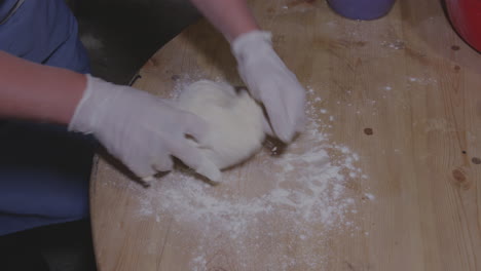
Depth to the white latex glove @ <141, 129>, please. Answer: 81.0 cm
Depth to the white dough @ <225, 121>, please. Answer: 84.3 cm
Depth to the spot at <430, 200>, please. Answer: 84.3 cm
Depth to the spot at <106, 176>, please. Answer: 87.2 cm
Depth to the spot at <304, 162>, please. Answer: 89.0 cm
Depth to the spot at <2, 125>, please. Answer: 98.5 cm
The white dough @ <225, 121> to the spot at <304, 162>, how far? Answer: 13.1 cm
